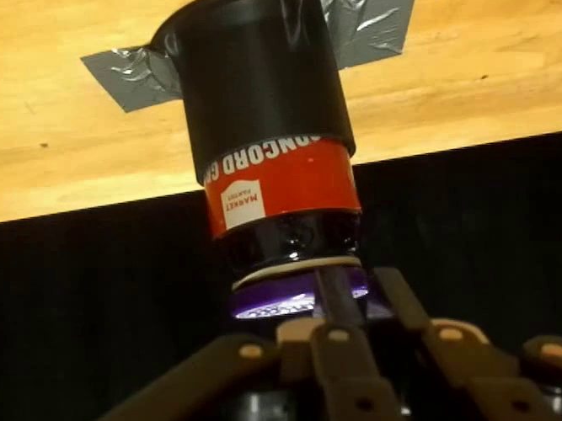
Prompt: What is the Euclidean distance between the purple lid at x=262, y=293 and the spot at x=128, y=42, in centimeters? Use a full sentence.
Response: The actual distance between the purple lid at x=262, y=293 and the spot at x=128, y=42 is close to 14.0 cm.

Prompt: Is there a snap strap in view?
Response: no

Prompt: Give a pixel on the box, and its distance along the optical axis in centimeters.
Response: I can't find the box in this picture.

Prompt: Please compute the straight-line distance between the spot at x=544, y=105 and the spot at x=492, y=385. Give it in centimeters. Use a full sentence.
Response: The direct distance between the spot at x=544, y=105 and the spot at x=492, y=385 works out to 46.1 cm.

